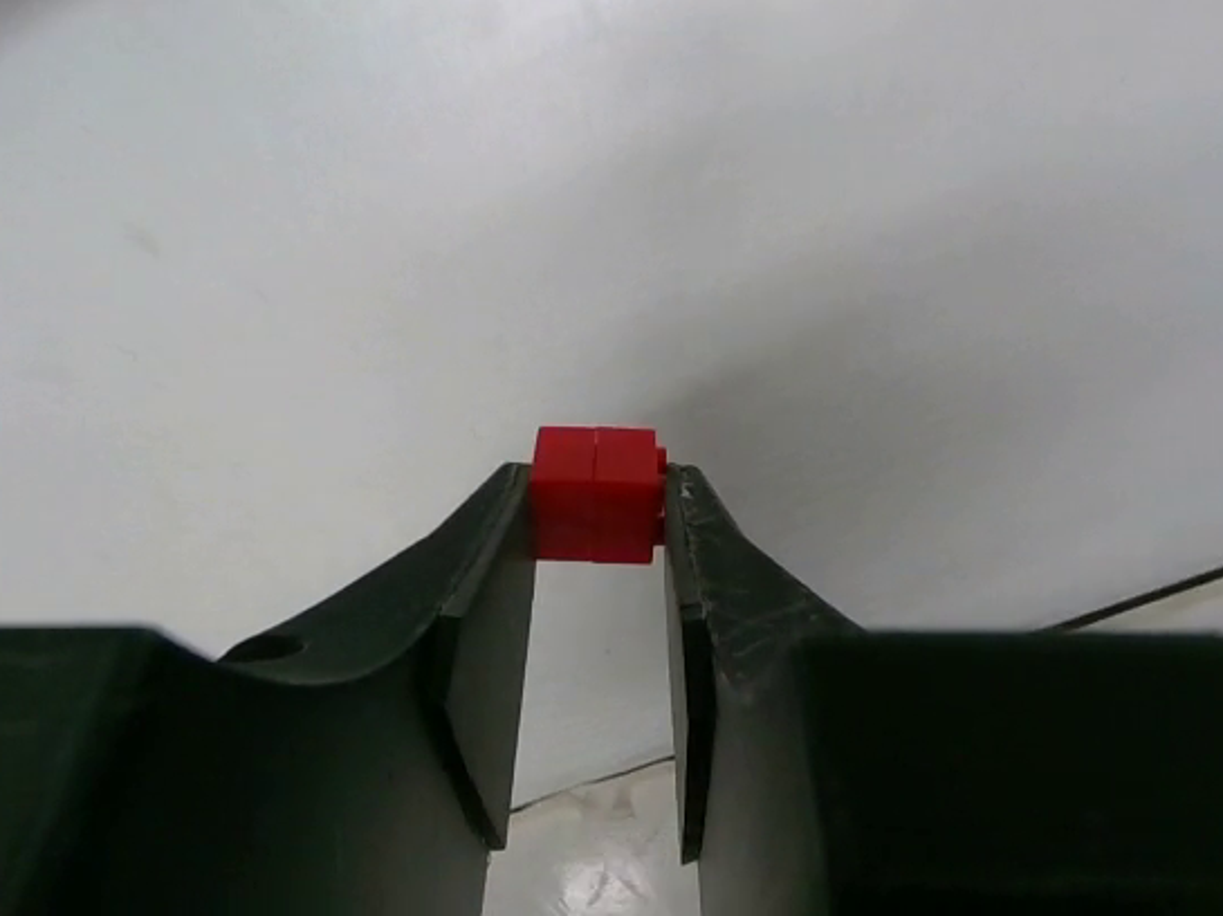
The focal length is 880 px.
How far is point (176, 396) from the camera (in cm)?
23.0
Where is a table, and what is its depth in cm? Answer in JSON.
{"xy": [941, 176], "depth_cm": 19.8}
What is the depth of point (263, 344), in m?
0.223
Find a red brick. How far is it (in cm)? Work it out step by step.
Position in the image: (600, 490)
Endpoints: (594, 561), (598, 426)
Size in pixels = sqrt((598 - 594)^2 + (561 - 426)^2) = 135 px
True size: about 2.2 cm
Depth = focal length * true size / size in pixels = 880 * 2.2 / 135 = 14.3 cm
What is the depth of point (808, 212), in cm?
20.2
